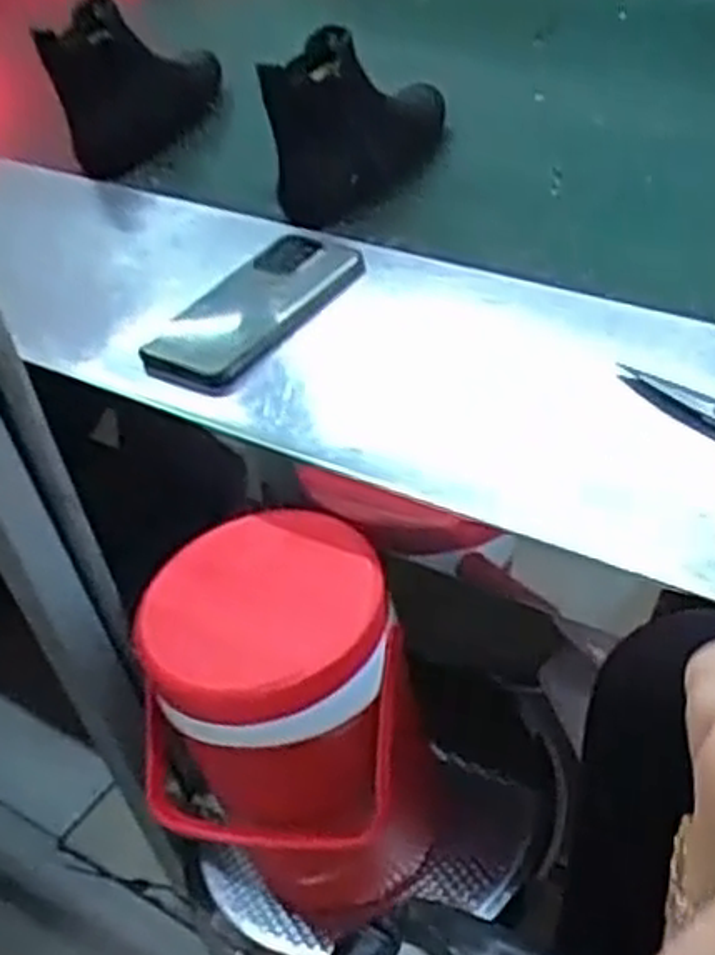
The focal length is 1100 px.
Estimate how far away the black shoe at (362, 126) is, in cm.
98.3
